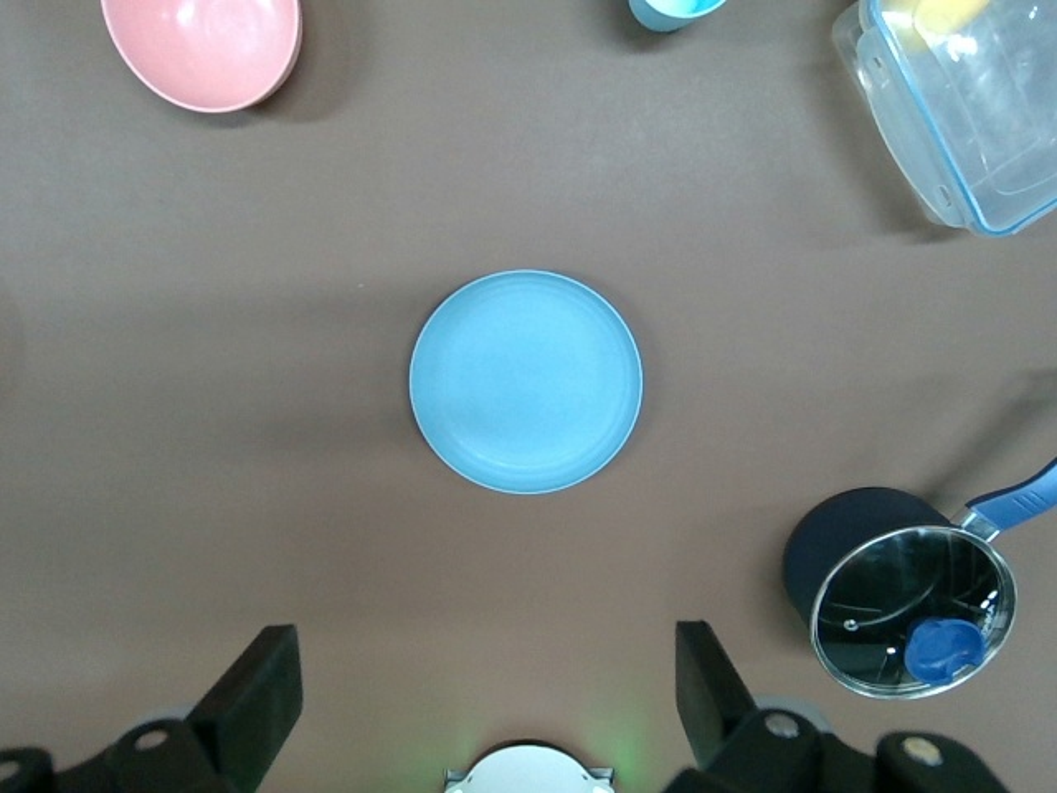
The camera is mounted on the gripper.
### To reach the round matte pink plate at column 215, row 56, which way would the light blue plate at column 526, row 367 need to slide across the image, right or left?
Left

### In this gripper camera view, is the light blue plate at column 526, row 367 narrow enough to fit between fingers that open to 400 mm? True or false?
True

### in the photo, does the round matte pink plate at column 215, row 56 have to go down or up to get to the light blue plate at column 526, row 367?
Down

